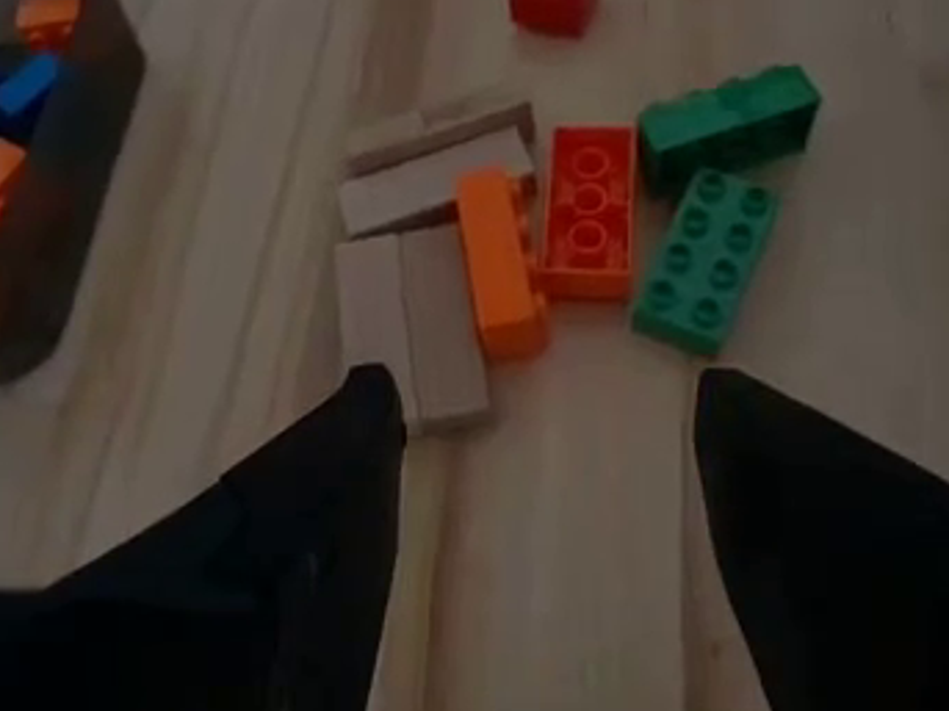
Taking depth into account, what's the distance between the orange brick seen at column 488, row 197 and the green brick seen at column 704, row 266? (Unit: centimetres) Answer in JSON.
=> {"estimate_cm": 8.0}
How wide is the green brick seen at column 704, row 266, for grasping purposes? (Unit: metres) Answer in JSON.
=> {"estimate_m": 0.032}
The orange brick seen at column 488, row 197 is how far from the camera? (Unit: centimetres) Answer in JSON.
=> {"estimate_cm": 32.3}
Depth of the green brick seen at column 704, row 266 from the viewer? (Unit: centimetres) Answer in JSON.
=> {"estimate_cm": 31.0}
